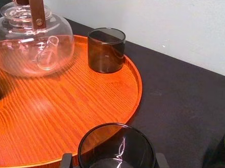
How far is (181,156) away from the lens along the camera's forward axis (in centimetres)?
23.2

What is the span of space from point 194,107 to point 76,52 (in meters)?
0.252

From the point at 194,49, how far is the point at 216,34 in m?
0.048

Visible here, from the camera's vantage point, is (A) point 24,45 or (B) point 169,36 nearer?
(A) point 24,45

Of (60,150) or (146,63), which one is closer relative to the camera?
(60,150)

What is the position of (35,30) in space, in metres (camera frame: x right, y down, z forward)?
(-0.112, -0.078, 0.294)

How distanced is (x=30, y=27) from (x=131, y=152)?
0.237 metres

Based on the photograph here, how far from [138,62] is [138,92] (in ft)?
0.368

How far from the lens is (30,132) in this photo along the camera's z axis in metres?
0.244

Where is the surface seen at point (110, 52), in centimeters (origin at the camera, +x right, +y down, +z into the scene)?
(-0.4, -5.2, 34.3)

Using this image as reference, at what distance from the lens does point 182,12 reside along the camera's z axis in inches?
15.77

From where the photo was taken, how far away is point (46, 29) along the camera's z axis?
1.011 ft

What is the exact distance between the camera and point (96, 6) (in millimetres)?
528

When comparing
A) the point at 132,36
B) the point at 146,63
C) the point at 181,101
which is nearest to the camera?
the point at 181,101

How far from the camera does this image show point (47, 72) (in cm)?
32.8

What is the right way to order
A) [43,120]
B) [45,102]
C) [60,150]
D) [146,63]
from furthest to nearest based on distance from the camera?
[146,63] > [45,102] > [43,120] > [60,150]

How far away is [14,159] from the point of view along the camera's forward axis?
211 millimetres

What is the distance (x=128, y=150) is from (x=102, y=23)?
1.345ft

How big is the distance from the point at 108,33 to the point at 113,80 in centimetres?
9.0

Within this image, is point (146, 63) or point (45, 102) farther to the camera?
point (146, 63)

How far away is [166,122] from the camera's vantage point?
0.276 m

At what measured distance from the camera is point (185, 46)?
16.66 inches

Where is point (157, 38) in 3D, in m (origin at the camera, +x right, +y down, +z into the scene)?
(0.099, -0.100, 0.456)
